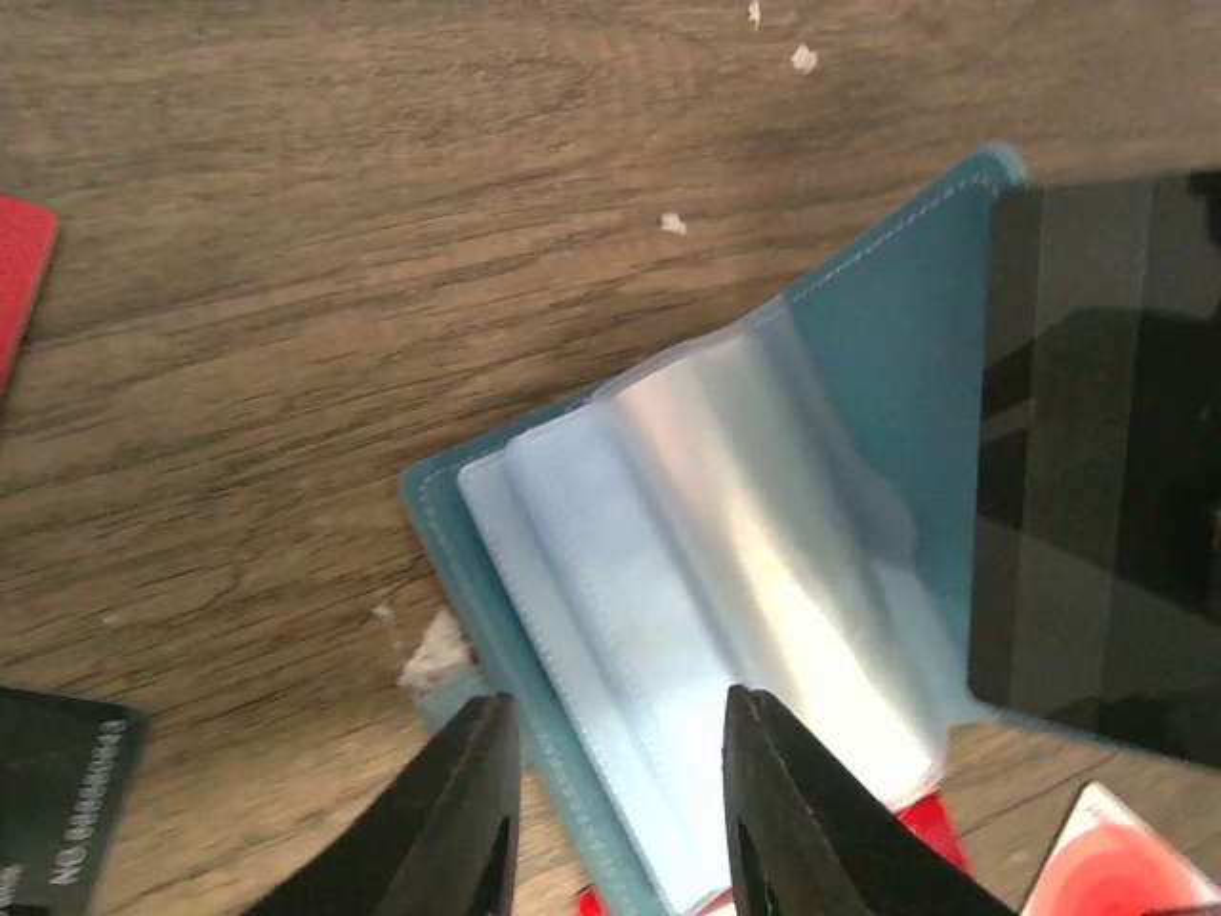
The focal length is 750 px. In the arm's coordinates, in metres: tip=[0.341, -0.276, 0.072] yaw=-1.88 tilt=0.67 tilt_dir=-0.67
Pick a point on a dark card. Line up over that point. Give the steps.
Dark card: at (69, 752)
Going straight down, the gripper lands at: (555, 694)
Gap right in the image ≈ -0.085 m
Gap up in the image ≈ -0.009 m
Image right, in the arm's axes = (cos(yaw), sin(yaw)) = (cos(-1.88), sin(-1.88)) = (-0.304, -0.953)
Image up, in the arm's axes = (-sin(yaw), cos(yaw)) = (0.953, -0.304)
Move = gap right * image right + gap up * image up = -0.085 * (-0.304, -0.953) + (-0.009) * (0.953, -0.304) = (0.017, 0.084) m
Target = tip + move = (0.341, -0.276) + (0.017, 0.084) = (0.358, -0.192) m
Length of the move = sqrt(0.017^2 + 0.084^2) = 0.086 m
Lined up before the move (within 0.02 m)? 0.086 >= 0.02, so no
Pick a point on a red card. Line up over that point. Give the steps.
Red card: at (27, 228)
Going straight down, the gripper lands at: (555, 694)
Gap right in the image ≈ -0.101 m
Gap up in the image ≈ 0.087 m
Image right, in the arm's axes = (cos(yaw), sin(yaw)) = (cos(-1.88), sin(-1.88)) = (-0.304, -0.953)
Image up, in the arm's axes = (-sin(yaw), cos(yaw)) = (0.953, -0.304)
Move = gap right * image right + gap up * image up = -0.101 * (-0.304, -0.953) + 0.087 * (0.953, -0.304) = (0.114, 0.070) m
Target = tip + move = (0.341, -0.276) + (0.114, 0.070) = (0.455, -0.206) m
Length of the move = sqrt(0.114^2 + 0.070^2) = 0.134 m
Lined up before the move (within 0.02 m)? 0.134 >= 0.02, so no
